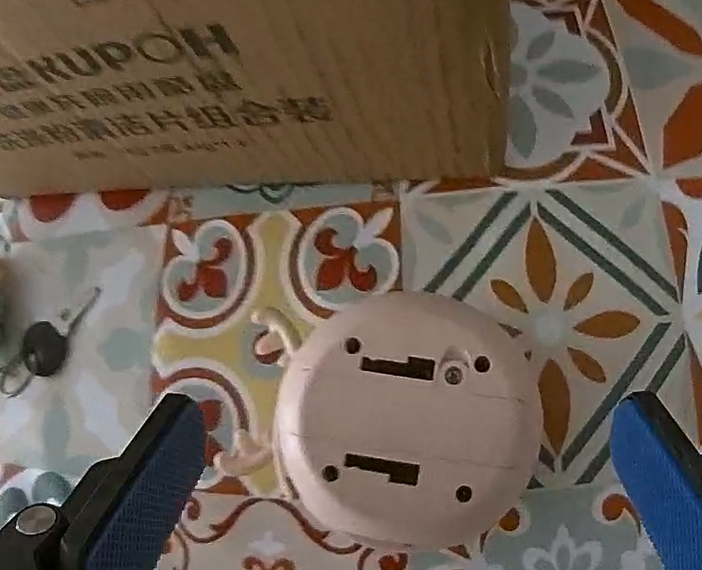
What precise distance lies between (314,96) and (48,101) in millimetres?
85

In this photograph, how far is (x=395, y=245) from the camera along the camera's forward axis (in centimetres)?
19.3

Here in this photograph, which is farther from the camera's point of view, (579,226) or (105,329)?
(105,329)

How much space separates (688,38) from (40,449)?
1.015ft

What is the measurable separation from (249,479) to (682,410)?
0.453 feet

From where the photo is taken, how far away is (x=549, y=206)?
184 mm

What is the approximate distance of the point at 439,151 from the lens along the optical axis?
17.4 cm

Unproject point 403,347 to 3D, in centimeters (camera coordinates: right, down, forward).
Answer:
(1.3, 1.6, 14.6)

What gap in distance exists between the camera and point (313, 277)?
19.6 cm

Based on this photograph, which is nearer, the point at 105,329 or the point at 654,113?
the point at 654,113

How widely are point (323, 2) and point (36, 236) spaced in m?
0.187

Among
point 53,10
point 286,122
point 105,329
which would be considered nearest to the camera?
point 53,10

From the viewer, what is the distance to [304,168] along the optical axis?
19.5 cm

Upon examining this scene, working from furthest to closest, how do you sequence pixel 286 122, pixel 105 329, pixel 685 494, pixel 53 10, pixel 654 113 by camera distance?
1. pixel 105 329
2. pixel 654 113
3. pixel 286 122
4. pixel 53 10
5. pixel 685 494

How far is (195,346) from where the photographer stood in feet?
0.650

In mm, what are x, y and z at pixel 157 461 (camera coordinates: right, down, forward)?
(-35, 31, 96)

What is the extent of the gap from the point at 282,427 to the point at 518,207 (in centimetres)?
10.5

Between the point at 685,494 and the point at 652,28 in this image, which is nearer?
the point at 685,494

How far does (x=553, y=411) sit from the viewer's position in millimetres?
164

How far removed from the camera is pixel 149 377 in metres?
0.199

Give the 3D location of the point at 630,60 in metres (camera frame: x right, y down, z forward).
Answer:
(0.108, -0.087, 0.194)

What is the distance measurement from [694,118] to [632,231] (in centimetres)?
5.6

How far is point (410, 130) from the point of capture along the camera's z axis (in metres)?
0.165
